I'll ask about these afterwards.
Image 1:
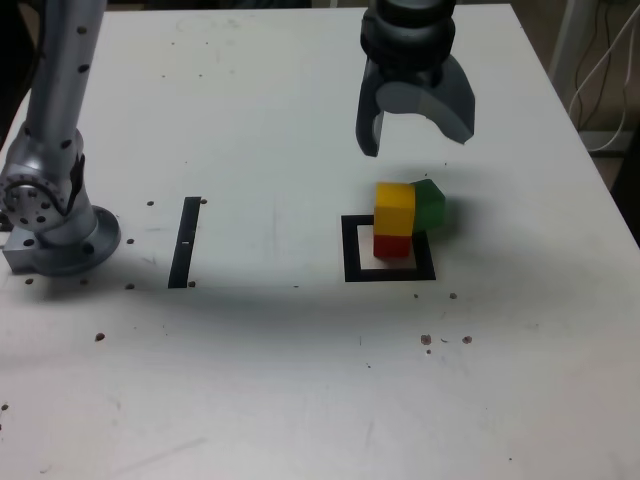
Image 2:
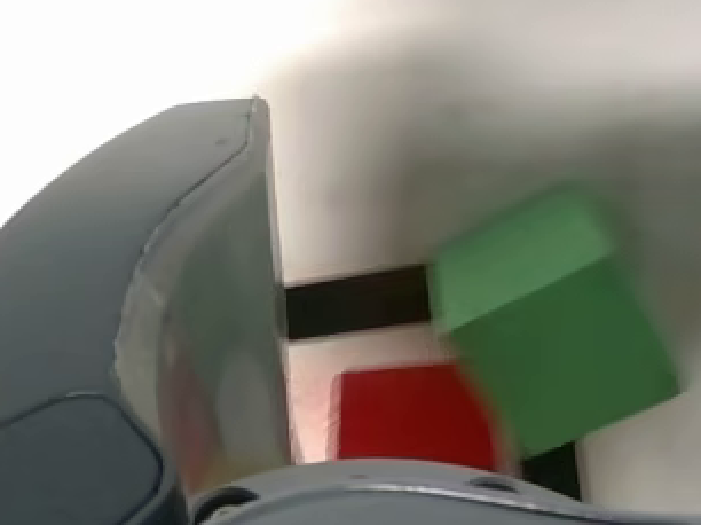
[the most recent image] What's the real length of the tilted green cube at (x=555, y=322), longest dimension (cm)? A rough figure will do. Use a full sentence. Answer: The estimated length of the tilted green cube at (x=555, y=322) is 5 cm.
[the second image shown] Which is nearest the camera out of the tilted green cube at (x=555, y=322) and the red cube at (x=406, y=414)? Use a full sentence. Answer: From the camera's viewpoint, the closer of the tilted green cube at (x=555, y=322) and the red cube at (x=406, y=414) is the tilted green cube.
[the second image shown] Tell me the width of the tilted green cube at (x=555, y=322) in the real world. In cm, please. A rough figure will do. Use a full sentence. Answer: From the image, the width of the tilted green cube at (x=555, y=322) is estimated at 4 cm.
